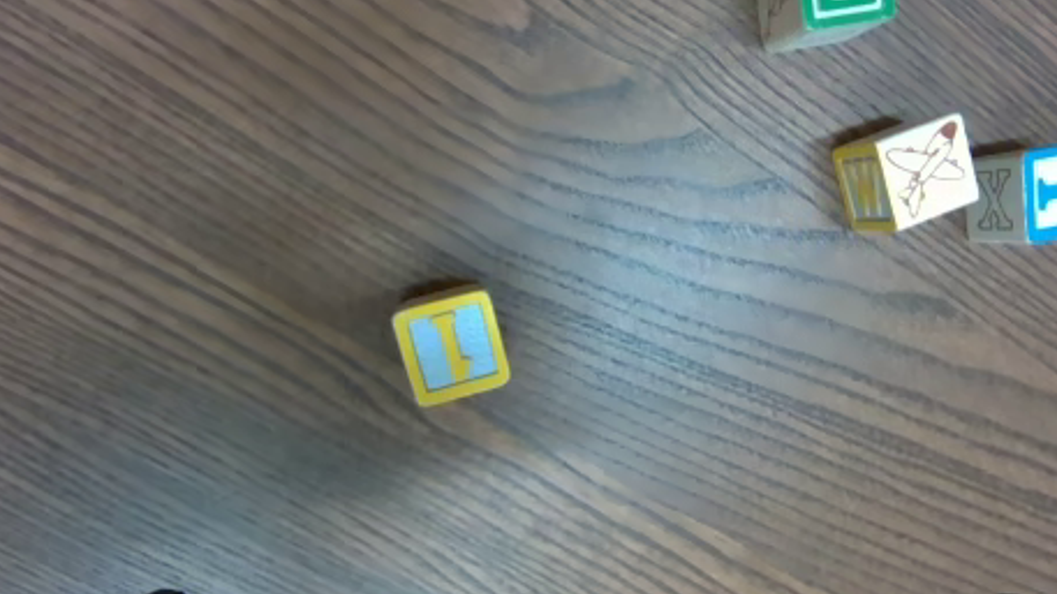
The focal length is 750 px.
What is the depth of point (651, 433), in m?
0.272
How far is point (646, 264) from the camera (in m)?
0.261
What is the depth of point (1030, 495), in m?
0.302
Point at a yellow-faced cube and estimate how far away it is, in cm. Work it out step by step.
Location: (445, 327)
Endpoints: (436, 293), (466, 396)
Span in the image = √((466 − 436)² + (396 − 293)²) = 107 px
True span ≈ 3.2 cm
Depth = focal length × true span / span in the image = 750 × 3.2 / 107 = 22.4 cm
